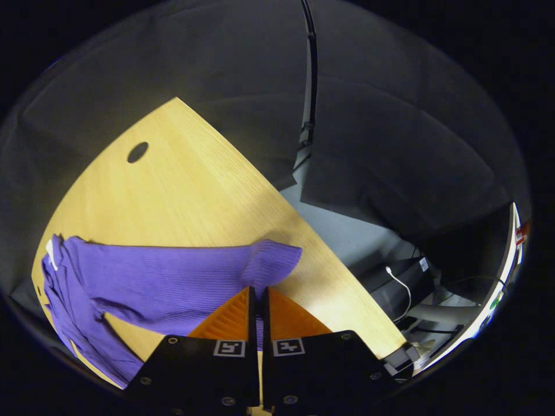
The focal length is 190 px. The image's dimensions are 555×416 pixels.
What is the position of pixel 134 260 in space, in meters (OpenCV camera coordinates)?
(-0.185, 0.079, 0.181)

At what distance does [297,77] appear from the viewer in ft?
1.292

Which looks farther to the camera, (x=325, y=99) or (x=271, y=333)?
(x=325, y=99)

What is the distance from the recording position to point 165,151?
0.253 metres

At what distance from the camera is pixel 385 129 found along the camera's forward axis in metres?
0.454

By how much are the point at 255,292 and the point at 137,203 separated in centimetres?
22.2

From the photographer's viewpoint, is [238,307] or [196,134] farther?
[196,134]

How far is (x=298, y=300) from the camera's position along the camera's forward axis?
15.8 centimetres

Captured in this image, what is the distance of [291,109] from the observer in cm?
52.3

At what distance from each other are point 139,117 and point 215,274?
449 millimetres

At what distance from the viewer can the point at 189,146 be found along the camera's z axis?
9.84 inches

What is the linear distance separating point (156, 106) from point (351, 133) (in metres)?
0.600

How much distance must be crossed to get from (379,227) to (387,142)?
626 millimetres

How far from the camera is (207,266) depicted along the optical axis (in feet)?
0.573

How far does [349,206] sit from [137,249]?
945 millimetres

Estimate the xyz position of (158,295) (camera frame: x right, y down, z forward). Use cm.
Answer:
(-13.7, 11.8, 16.2)

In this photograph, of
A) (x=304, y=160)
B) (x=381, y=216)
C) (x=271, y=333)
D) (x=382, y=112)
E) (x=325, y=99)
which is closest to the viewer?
(x=271, y=333)

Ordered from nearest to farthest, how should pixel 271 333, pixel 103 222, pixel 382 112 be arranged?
pixel 271 333
pixel 103 222
pixel 382 112

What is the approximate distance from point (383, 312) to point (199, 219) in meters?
0.240

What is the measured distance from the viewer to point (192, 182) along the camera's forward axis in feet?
0.727

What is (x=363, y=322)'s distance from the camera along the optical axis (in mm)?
142

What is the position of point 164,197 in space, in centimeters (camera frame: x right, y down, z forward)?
(-15.1, -1.8, 21.6)

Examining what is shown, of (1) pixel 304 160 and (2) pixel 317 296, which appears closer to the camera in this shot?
(2) pixel 317 296
